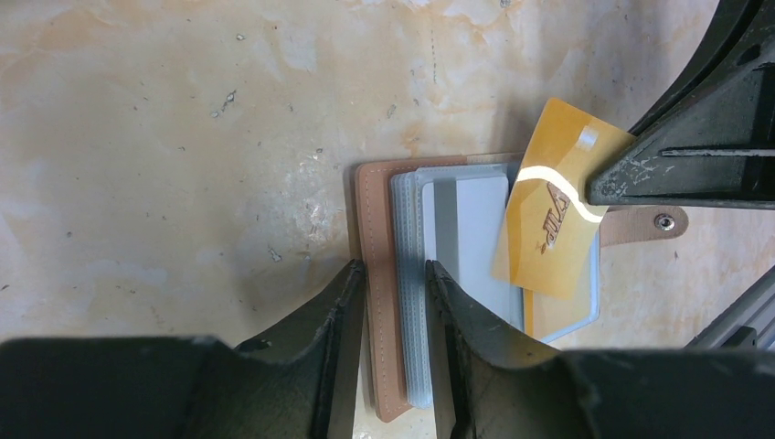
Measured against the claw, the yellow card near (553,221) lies right.
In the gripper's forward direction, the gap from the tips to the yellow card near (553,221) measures 37 mm.
